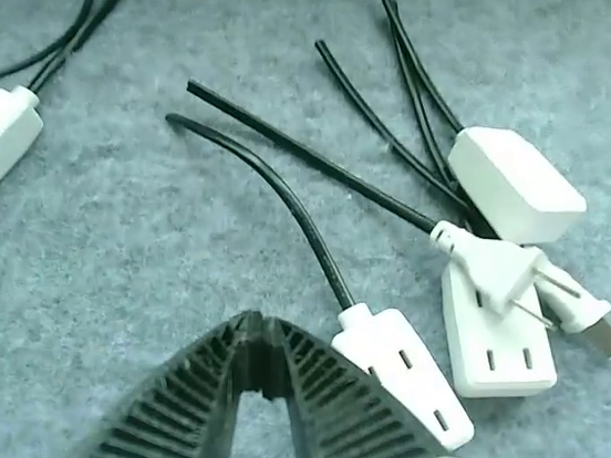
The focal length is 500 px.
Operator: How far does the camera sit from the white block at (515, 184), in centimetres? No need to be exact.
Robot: 18
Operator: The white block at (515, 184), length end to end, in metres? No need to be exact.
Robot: 0.06
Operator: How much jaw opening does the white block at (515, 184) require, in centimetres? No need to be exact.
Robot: 4
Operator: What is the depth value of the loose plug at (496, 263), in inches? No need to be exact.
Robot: 7
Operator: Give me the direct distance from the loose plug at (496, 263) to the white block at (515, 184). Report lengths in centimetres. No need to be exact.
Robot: 3
